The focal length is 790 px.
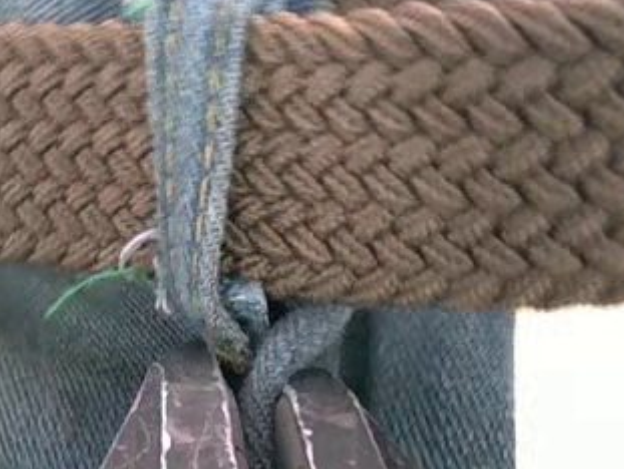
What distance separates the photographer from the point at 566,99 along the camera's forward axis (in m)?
0.08

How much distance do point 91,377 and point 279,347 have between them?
0.093ft

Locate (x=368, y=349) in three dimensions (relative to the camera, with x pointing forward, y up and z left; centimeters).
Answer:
(9.3, -1.4, -0.6)

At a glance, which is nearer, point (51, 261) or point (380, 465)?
point (380, 465)

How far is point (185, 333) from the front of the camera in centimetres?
9.1

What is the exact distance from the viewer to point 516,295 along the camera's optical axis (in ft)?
0.26

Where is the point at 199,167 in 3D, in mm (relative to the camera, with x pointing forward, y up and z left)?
(84, 7, 12)

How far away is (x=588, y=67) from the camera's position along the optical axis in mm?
75

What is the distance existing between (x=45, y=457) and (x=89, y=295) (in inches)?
0.86

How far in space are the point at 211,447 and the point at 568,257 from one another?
3.8cm

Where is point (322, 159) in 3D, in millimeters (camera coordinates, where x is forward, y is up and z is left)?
(83, 8, -1)

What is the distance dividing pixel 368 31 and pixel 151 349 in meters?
0.04

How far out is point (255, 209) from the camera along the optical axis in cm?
8.4

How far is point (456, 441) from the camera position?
0.305 feet

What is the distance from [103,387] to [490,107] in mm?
56

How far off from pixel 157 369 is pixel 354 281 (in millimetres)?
23

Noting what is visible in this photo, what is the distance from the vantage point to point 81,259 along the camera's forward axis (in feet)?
0.31

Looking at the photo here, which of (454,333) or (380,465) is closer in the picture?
(380,465)

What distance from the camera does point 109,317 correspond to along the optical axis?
3.85 inches

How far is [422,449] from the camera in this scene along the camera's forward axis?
0.303ft
